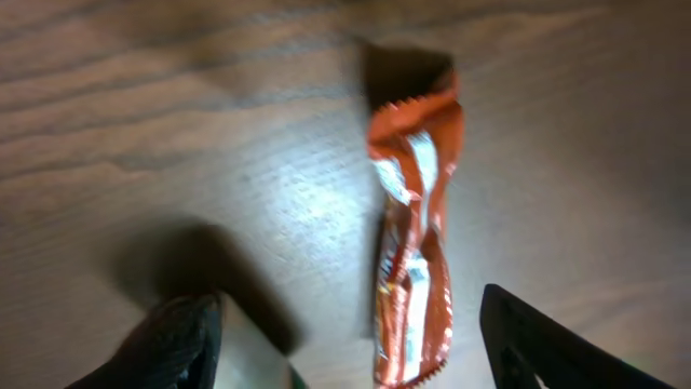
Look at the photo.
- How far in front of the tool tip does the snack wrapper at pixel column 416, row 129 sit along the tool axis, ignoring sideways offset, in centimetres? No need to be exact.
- 6 cm
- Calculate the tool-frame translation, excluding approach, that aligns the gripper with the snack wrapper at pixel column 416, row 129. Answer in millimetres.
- 27 mm right, then 39 mm up
